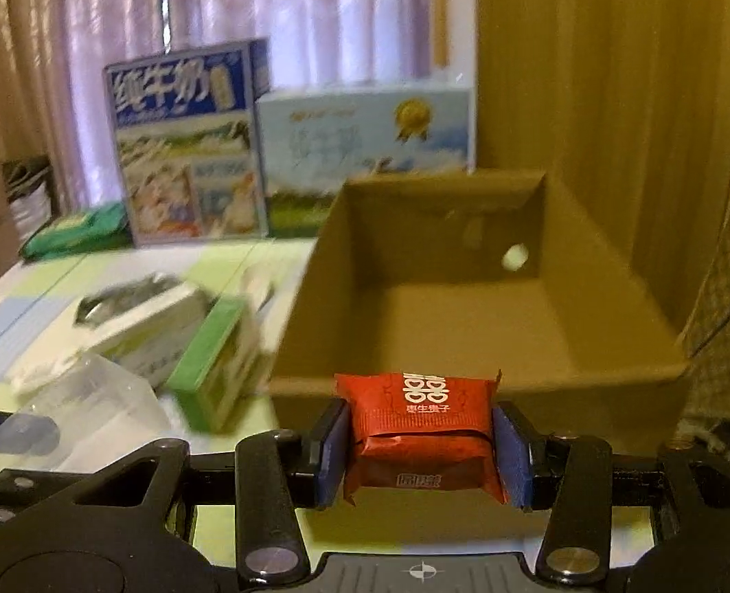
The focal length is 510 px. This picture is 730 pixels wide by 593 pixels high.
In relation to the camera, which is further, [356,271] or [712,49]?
[712,49]

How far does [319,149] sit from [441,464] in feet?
1.862

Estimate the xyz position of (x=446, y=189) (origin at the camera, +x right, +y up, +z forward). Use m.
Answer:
(0.080, 0.108, 0.505)

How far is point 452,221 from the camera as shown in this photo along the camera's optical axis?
52.2 centimetres

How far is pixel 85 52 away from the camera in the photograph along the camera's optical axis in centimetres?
140.5

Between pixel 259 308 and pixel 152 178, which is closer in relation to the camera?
pixel 259 308

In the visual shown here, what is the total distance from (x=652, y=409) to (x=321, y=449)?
0.191m

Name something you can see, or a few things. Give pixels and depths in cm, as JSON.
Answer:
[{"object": "cardboard box", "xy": [471, 323], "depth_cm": 50.0}, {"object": "red snack packet", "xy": [426, 436], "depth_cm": 12.9}]

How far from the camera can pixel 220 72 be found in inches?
23.48

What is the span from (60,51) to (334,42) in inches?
37.64

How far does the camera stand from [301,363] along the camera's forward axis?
302 mm

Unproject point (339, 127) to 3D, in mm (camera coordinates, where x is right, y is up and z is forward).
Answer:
(-35, 211, 623)

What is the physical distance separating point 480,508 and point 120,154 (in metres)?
0.651

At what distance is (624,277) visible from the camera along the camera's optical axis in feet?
0.981

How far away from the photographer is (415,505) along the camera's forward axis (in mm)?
265

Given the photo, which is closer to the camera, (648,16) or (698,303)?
(648,16)

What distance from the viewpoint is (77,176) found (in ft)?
5.208

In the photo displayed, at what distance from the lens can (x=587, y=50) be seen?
670 mm
